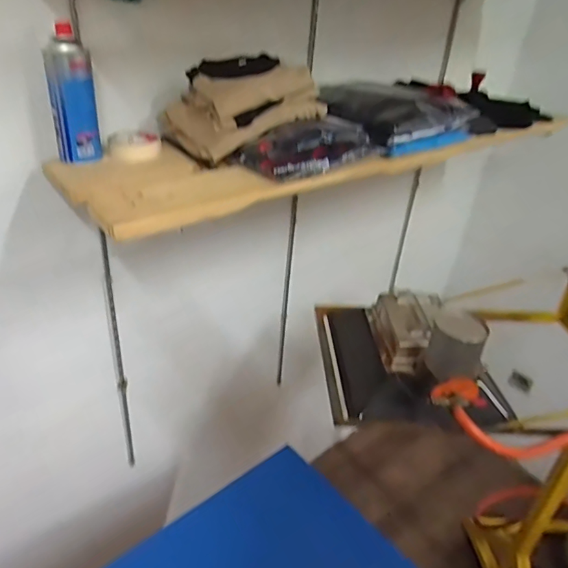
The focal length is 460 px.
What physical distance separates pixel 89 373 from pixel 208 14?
81.6 cm

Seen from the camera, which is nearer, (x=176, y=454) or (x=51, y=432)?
(x=51, y=432)

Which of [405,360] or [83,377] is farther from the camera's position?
[83,377]

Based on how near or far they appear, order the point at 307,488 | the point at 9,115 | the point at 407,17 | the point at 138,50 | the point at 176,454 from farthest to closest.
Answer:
the point at 176,454
the point at 407,17
the point at 307,488
the point at 138,50
the point at 9,115

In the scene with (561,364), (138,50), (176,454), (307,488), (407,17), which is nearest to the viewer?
(138,50)

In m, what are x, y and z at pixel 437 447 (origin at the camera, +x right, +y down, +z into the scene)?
(0.539, 0.585, 1.777)

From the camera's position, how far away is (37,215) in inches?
29.60

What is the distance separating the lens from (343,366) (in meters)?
1.101

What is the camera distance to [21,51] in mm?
610

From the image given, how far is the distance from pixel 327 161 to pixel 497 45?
3.393 ft

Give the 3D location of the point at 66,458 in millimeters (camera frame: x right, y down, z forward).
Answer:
(-554, 441, 1133)

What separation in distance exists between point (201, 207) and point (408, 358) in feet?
1.728

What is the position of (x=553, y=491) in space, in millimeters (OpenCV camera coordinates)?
(683, 530, 1316)

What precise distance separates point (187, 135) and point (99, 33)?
0.665 ft

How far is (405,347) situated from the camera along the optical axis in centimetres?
90.6

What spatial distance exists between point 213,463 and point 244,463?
10.8cm

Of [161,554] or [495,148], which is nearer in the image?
[161,554]

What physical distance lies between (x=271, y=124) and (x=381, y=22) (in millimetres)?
700

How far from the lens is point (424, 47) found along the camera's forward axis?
1243mm

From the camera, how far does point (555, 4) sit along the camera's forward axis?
1.181m

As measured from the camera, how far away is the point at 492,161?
4.874 ft

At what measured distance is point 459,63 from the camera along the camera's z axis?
125.3cm

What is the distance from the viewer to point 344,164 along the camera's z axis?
2.376 ft
